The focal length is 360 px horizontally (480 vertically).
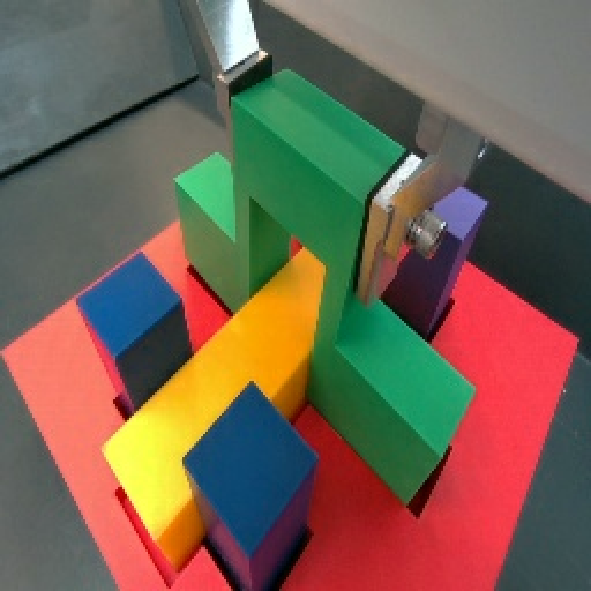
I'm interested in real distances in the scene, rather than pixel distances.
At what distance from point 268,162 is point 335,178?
2.9cm

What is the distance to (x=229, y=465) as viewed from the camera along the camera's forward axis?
0.109 metres

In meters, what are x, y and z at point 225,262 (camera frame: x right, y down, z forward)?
(-0.032, -0.013, 0.182)

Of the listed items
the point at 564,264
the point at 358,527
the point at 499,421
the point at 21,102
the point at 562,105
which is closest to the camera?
the point at 562,105

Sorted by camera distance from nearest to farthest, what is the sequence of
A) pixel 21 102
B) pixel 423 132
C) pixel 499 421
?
pixel 423 132 < pixel 499 421 < pixel 21 102

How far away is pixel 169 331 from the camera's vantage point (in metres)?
0.145

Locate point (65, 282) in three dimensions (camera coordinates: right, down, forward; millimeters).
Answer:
(-180, -7, 289)

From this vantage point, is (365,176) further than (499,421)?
No

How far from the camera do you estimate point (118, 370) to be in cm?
13.3

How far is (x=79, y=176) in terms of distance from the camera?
35.9 centimetres

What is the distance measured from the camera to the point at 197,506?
0.435 ft

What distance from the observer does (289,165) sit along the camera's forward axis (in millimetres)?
118

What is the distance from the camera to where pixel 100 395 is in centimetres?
18.0

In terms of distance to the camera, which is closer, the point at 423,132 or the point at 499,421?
the point at 423,132

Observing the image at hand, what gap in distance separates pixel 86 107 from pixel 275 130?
370mm

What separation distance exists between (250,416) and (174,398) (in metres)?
0.048

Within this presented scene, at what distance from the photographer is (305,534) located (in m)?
0.159

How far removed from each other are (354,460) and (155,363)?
0.095 m

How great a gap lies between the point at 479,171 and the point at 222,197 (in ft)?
0.704

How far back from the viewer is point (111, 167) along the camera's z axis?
36.8 centimetres

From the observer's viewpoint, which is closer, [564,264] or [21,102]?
[564,264]

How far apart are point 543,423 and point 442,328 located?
0.195 feet

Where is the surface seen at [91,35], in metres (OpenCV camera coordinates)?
(-0.223, -0.219, 0.401)
